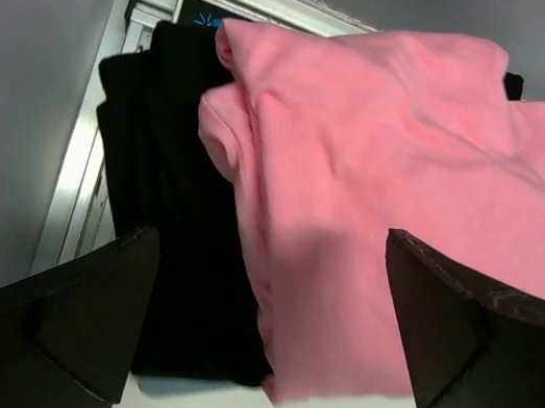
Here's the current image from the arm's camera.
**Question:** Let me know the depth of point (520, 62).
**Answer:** 0.349 m.

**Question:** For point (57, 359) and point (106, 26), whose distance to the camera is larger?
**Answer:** Point (106, 26).

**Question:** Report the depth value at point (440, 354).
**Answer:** 0.096 m.

